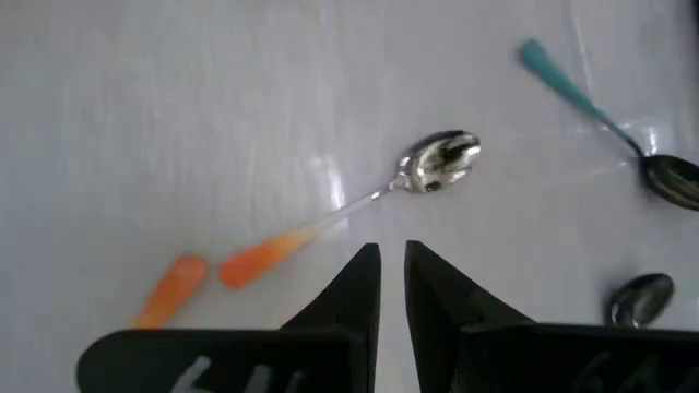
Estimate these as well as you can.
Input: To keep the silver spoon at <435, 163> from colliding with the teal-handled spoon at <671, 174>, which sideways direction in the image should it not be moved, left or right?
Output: Right
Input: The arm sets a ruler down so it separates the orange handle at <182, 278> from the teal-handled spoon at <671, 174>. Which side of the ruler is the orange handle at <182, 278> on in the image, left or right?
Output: Left
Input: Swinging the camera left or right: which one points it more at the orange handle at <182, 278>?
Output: Left
